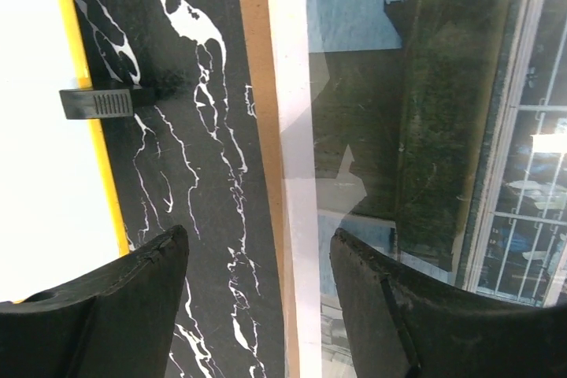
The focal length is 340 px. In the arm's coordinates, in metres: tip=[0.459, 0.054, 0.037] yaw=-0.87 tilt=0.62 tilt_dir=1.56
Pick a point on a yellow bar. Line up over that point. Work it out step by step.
Yellow bar: at (85, 82)
Where the gripper would land: (278, 212)
Offset right in the picture ≈ -0.092 m
Offset up in the picture ≈ 0.057 m
Picture right, in the arm's axes = (cos(yaw), sin(yaw)) = (cos(-0.87), sin(-0.87)) = (0.645, -0.764)
Picture up, in the arm's axes = (-sin(yaw), cos(yaw)) = (0.764, 0.645)
Move = offset right × picture right + offset up × picture up = -0.092 × (0.645, -0.764) + 0.057 × (0.764, 0.645) = (-0.016, 0.107) m
Goal = tip + move = (0.459, 0.054) + (-0.016, 0.107) = (0.443, 0.161) m
Distance to move = √((-0.016)² + 0.107²) = 0.108 m
Lined up before moving (within 0.02 m)? 0.108 ≥ 0.02, so no
